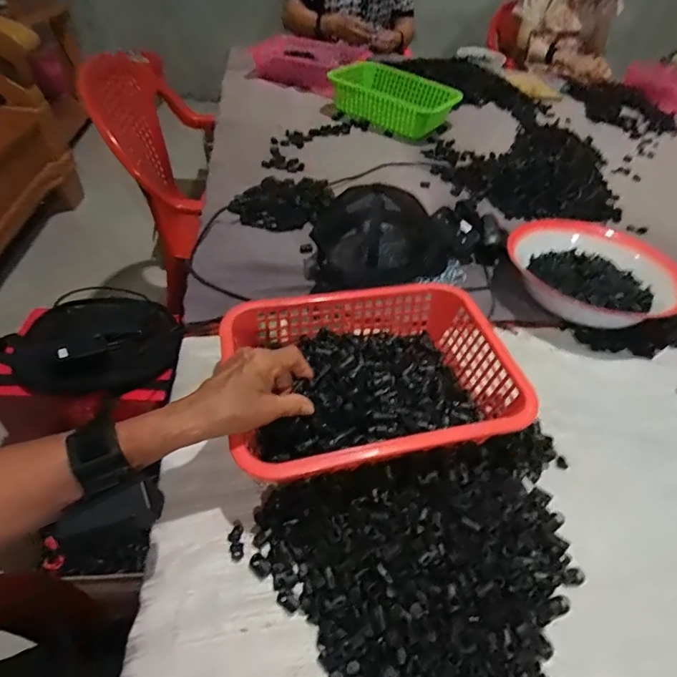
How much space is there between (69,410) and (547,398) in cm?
70.7

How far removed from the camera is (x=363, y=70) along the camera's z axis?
112.4 cm

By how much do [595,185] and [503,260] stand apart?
350 millimetres

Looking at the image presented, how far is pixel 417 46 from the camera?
7.189 ft

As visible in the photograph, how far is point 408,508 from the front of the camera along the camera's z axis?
41.3 cm

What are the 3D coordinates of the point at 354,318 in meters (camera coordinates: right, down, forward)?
(0.020, -0.024, 0.560)

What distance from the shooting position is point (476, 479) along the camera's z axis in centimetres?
43.7

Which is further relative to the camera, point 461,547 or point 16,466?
point 461,547

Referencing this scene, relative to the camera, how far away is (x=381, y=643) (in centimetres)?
35.3

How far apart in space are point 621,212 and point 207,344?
846mm

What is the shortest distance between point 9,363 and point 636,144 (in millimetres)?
1532

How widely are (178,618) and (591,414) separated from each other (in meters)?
0.495

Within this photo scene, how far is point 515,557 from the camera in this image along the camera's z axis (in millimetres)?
402

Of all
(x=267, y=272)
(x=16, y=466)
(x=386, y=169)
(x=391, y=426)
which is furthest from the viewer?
(x=386, y=169)

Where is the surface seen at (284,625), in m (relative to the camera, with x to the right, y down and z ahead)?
(-0.044, 0.235, 0.371)

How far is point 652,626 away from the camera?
1.323 feet

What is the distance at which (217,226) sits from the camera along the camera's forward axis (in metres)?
0.726

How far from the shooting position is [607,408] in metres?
0.563

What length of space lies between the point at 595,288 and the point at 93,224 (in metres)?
1.299

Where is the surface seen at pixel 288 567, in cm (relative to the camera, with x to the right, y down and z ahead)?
(-4.4, 19.8, 39.2)

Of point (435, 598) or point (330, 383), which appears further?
point (330, 383)

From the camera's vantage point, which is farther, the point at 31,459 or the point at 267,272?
the point at 267,272

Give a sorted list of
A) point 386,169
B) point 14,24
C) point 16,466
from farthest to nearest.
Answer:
point 14,24 > point 386,169 > point 16,466
